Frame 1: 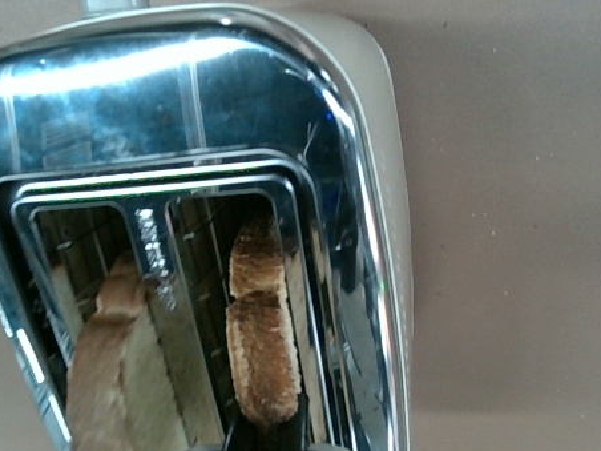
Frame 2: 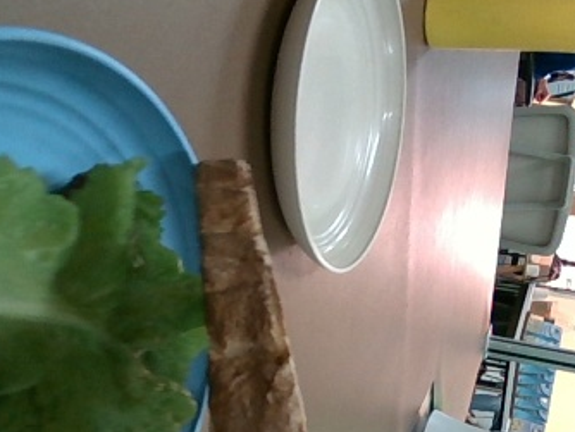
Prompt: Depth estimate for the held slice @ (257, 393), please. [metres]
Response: around 0.129 meters

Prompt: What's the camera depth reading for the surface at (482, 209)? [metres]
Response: around 1.165 meters

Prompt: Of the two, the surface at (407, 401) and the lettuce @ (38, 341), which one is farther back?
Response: the surface at (407, 401)

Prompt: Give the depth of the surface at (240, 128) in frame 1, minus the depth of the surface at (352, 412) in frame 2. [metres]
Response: -0.438 meters

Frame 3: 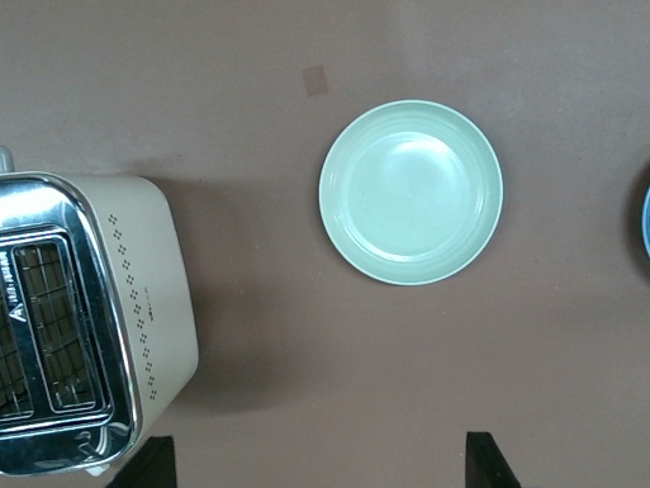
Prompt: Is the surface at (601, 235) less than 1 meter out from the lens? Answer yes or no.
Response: yes

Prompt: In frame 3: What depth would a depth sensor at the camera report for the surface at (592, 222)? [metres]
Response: around 0.547 meters

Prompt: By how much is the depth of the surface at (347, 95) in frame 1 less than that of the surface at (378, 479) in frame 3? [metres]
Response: 0.450 meters

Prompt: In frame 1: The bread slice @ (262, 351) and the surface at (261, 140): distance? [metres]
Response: around 0.060 meters

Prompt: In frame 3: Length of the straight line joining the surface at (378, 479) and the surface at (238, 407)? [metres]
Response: around 0.196 meters

